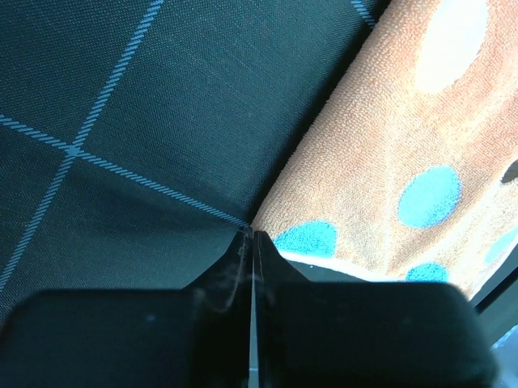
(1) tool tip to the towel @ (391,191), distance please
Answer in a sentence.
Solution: From the end effector fingertips to the towel @ (391,191) it is 8.2 cm.
